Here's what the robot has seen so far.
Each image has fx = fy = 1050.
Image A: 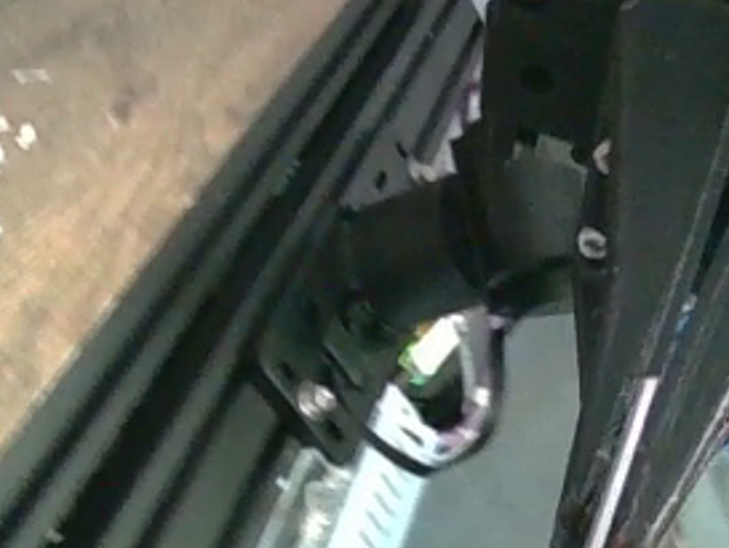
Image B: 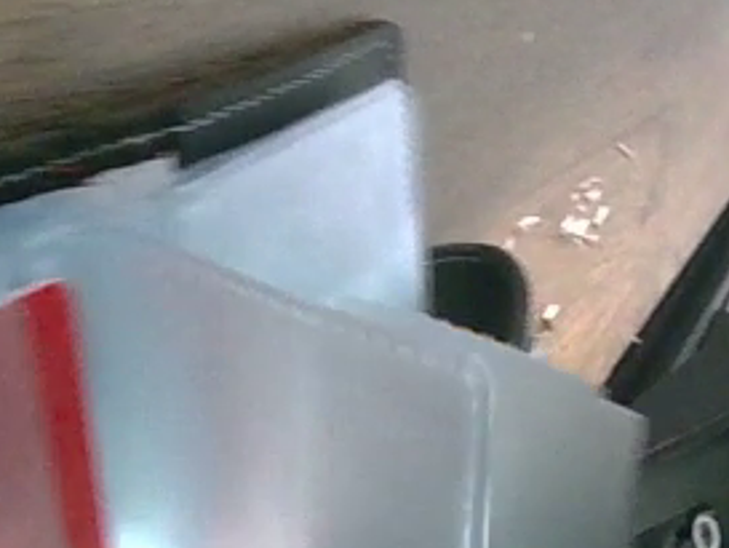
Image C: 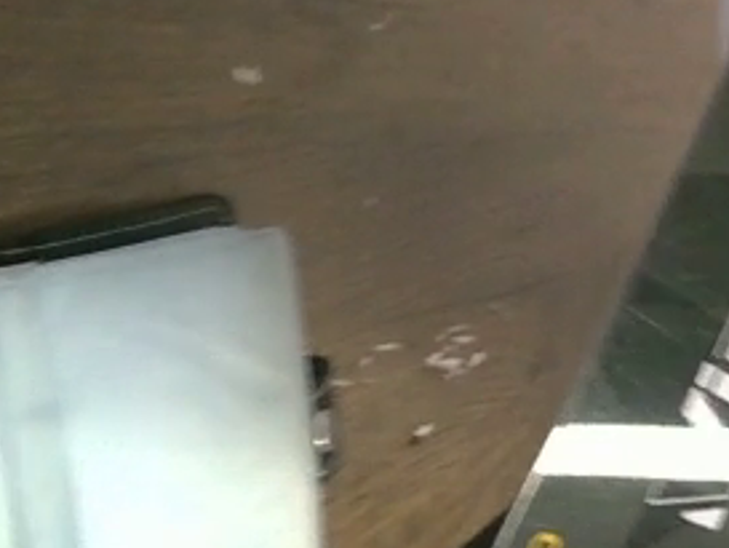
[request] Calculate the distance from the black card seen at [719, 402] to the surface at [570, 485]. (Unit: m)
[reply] Roughly 0.022 meters.
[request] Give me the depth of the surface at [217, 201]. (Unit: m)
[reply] It's about 0.244 meters away.
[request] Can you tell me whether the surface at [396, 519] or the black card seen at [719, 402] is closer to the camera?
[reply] The black card seen at [719, 402] is nearer the lens.
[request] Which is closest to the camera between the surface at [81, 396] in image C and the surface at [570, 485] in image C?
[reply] The surface at [570, 485] in image C sits closer.
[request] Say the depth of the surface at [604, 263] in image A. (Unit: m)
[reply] I'd say 0.138 meters.
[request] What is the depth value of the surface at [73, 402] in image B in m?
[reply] 0.102 meters, roughly.
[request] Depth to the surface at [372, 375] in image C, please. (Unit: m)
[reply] The depth is 0.304 meters.
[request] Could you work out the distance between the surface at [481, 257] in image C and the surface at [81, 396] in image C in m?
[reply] Around 0.193 meters, point to point.
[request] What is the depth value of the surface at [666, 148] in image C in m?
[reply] Maybe 0.550 meters.
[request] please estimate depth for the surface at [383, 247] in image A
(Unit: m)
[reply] Roughly 0.473 meters.
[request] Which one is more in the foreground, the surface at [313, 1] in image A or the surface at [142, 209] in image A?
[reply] The surface at [142, 209] in image A is closest.
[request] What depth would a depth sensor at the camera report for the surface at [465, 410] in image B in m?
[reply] The camera is 0.083 meters from the surface at [465, 410] in image B.
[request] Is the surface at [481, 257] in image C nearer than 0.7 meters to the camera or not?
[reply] yes
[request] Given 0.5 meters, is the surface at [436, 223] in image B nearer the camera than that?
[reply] yes
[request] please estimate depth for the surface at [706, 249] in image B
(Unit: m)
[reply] Approximately 0.472 meters.
